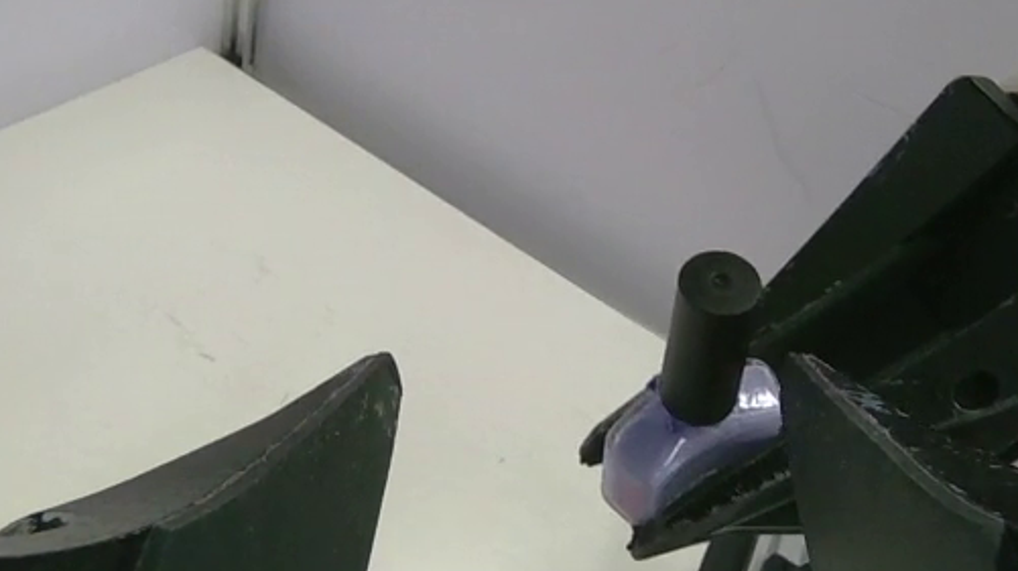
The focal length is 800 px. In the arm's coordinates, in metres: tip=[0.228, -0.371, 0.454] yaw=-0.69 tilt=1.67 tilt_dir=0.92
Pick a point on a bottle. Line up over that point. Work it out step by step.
Bottle: at (700, 433)
Where the gripper would land: below the picture
Error right in the picture: about 0.026 m
Error up in the picture: about -0.002 m
Picture right, in the arm's axes = (cos(yaw), sin(yaw)) = (cos(-0.69), sin(-0.69)) = (0.771, -0.637)
Picture up, in the arm's axes = (-sin(yaw), cos(yaw)) = (0.637, 0.771)
Move = error right * picture right + error up * picture up = 0.026 * (0.771, -0.637) + (-0.002) * (0.637, 0.771) = (0.019, -0.018) m
New position = tip + move = (0.228, -0.371) + (0.019, -0.018) = (0.247, -0.389) m
Length of the move = sqrt(0.019^2 + (-0.018)^2) = 0.026 m
Lined up already (within 0.02 m)? 0.026 >= 0.02, so no
